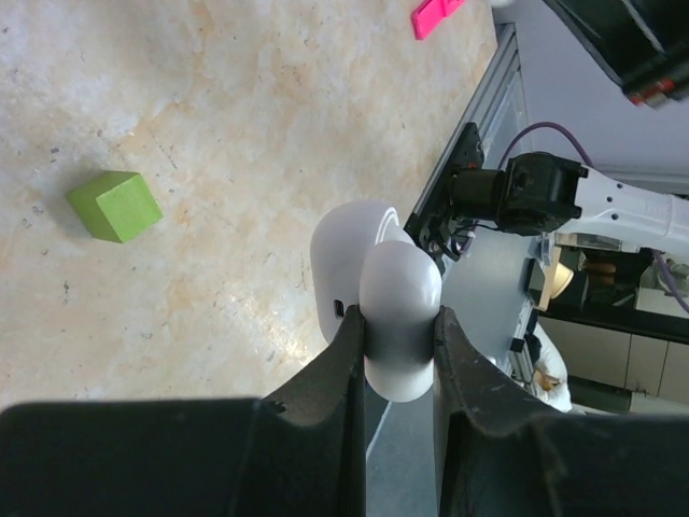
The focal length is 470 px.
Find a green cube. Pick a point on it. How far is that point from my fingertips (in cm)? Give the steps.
Where the fingertips would meet: pixel (404, 319), depth ≈ 14.9 cm
Green cube: pixel (113, 201), depth ≈ 21.3 cm
Forward = object depth − fingertip depth = 21.3 − 14.9 = 6.4 cm
Right of the fingertips ≈ -13.4 cm
Down from the fingertips ≈ -4.5 cm
Total distance = √(forward² + right² + down²) = √(6.4² + (-13.4)² + (-4.5)²) = 15.5 cm
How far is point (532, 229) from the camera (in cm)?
50.5
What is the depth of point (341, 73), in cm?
38.1
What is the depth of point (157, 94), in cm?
24.9
